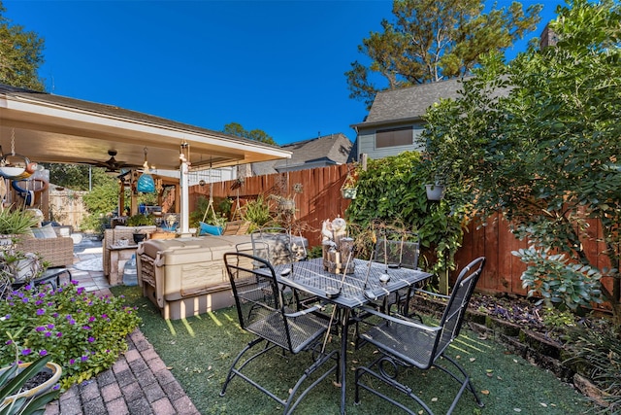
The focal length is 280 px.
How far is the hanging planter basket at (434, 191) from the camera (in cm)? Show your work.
Edges: (425, 192), (443, 192)
Actual span ~ 21.5 cm
Apparent span = 443 - 425 = 18 px
Depth = focal length * actual span / apparent span = 280 * 21.5 / 18 = 334.4 cm
